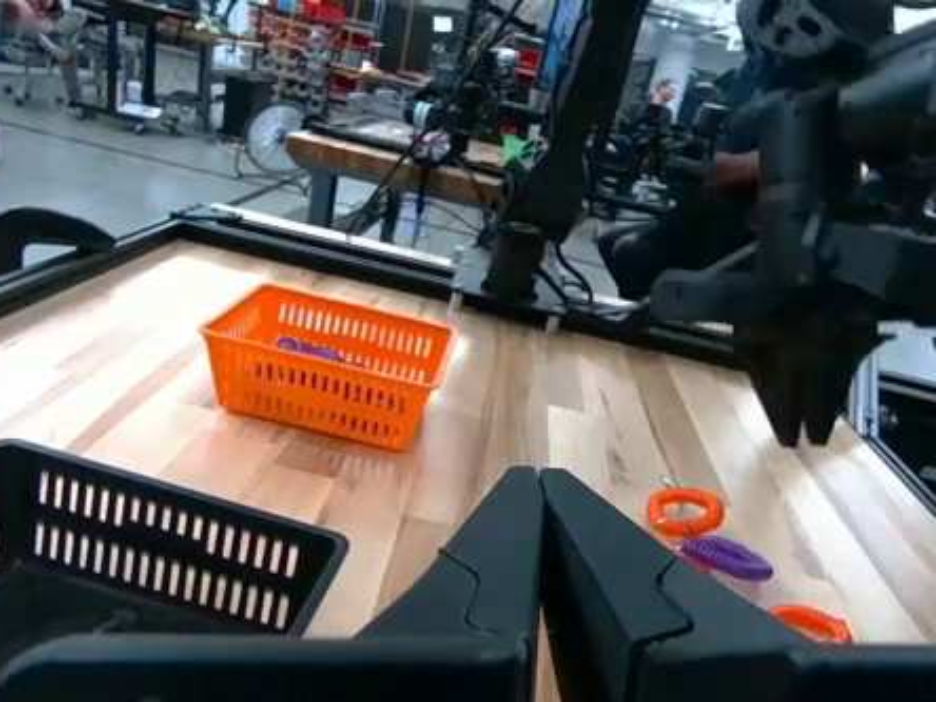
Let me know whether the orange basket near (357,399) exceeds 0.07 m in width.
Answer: Yes
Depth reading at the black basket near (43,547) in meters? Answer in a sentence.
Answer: The scene depth at the black basket near (43,547) is 0.293 m.
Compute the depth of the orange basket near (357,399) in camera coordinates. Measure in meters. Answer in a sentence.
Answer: Along the camera's viewing axis, the orange basket near (357,399) is 0.430 m out.
